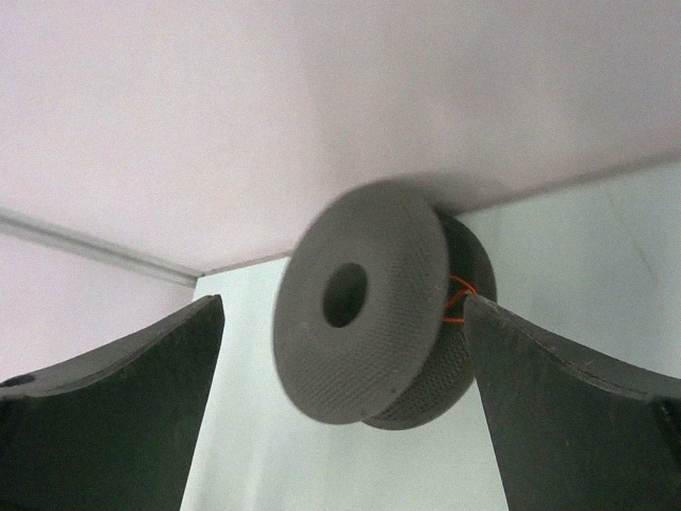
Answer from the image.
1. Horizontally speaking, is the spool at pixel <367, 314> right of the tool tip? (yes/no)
Yes
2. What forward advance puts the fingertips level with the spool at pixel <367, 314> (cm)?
8.4 centimetres
